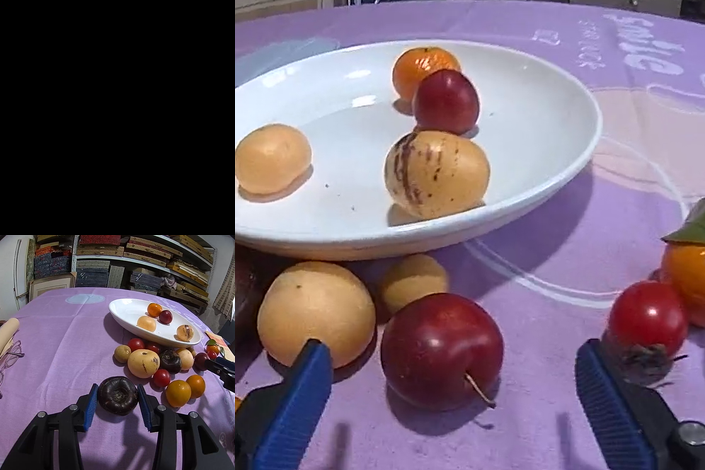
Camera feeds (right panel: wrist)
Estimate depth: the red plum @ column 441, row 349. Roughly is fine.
13 cm
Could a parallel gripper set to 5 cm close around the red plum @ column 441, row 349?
yes
